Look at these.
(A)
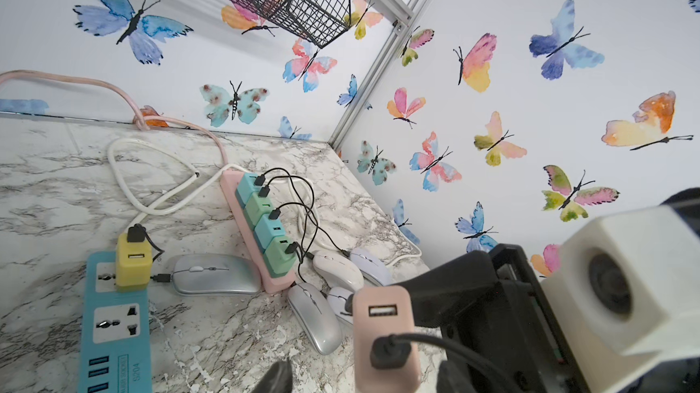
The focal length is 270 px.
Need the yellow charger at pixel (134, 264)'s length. Approximately 2.6 inches.
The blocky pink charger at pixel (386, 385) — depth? Approximately 4.2 inches.
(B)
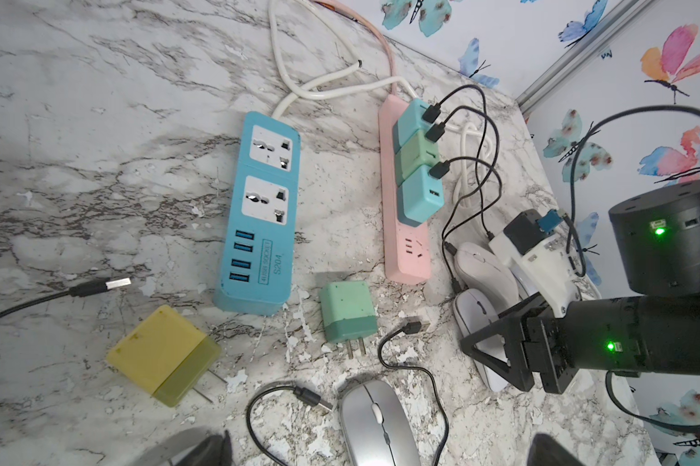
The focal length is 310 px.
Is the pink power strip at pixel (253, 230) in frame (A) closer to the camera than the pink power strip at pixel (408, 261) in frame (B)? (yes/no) No.
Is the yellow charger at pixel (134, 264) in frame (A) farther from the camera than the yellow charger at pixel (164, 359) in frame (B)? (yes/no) Yes.
